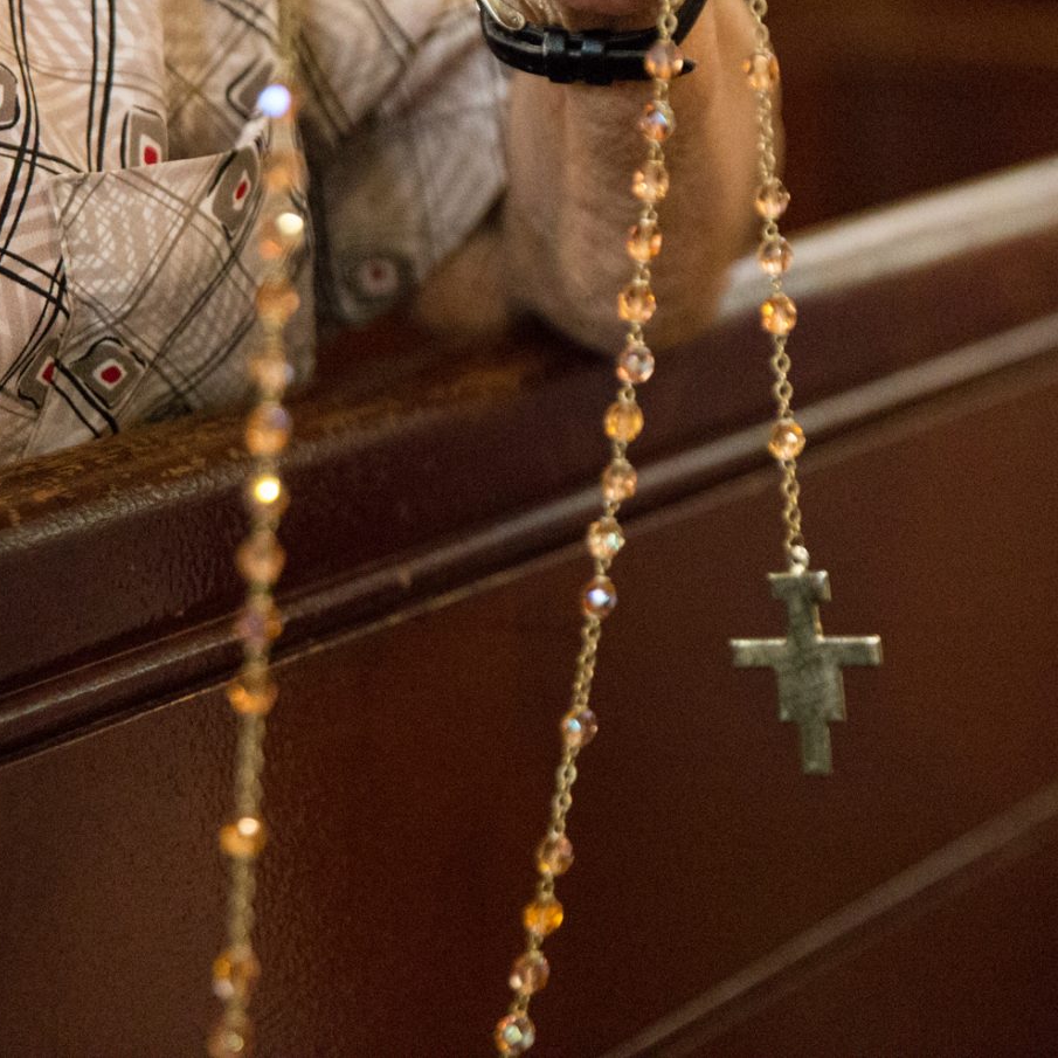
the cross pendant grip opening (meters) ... 0.03
